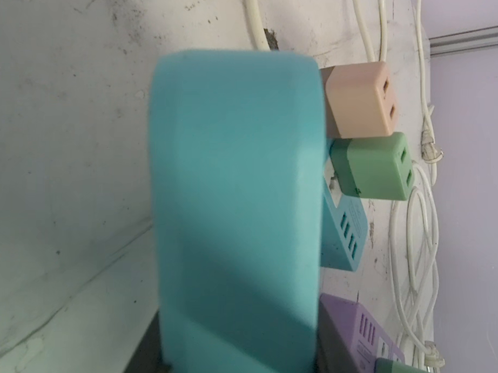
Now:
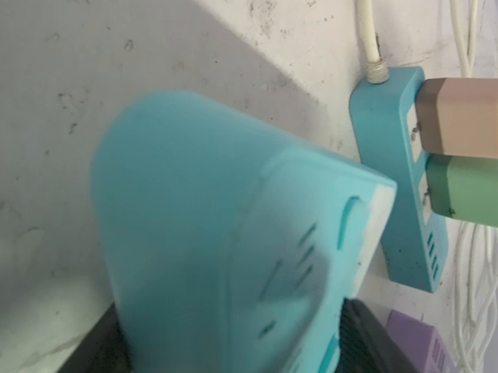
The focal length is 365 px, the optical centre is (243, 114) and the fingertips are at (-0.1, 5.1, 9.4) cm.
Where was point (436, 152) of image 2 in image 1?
[336, 137]
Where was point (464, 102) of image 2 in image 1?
[347, 87]
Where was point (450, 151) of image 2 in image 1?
[346, 135]
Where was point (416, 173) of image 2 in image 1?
[318, 159]
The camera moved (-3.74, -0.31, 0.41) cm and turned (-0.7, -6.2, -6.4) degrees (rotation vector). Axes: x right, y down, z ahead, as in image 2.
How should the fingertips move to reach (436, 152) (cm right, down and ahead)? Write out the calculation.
Same point in image 1: (336, 137)
Lens distortion: small
Corrected for the turn = (336, 137) rotated by (0.7, 6.2, 6.4) degrees = (376, 146)
Shift in x = 376 - 436 = -60 px
Pixels from centre = 376 - 243 = 133 px
Depth = (focal length * move right - pixels from centre * move ahead) / shift = (365 * (-3.74) - 133 * 0.41) / (-60) = (-1365.1 - 54.53) / (-60) = -1419.63 / (-60) = 23.7 cm
Right of the camera: about 12.6 cm
Down from the camera: about 2.3 cm
From the fingertips = (right, down, depth) - fingertips = (12.6, 2.3, 23.7) - (-0.1, 5.1, 9.4) = (12.7, -2.8, 14.3) cm
Between the fingers? no
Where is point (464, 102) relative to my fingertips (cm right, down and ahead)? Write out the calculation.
Same point in image 1: (347, 87)
Lens distortion: small
Corrected for the turn = (347, 87) rotated by (0.7, 6.2, 6.4) degrees = (394, 96)
Shift in x = 394 - 464 = -70 px
Pixels from centre = 394 - 243 = 151 px
Depth = (focal length * move right - pixels from centre * move ahead) / shift = (365 * (-3.74) - 151 * 0.41) / (-70) = (-1365.1 - 61.91) / (-70) = -1427.01 / (-70) = 20.4 cm
Right of the camera = (x - centre x) * depth / focal length = (464 - 243) * 20.4 / 365 = 12.4 cm
Down from the camera = (y - centre y) * depth / focal length = (102 - 114) * 20.4 / 365 = -0.7 cm
From the fingertips = (right, down, depth) - fingertips = (12.4, -0.7, 20.4) - (-0.1, 5.1, 9.4) = (12.5, -5.8, 11.0) cm
Between the fingers? no
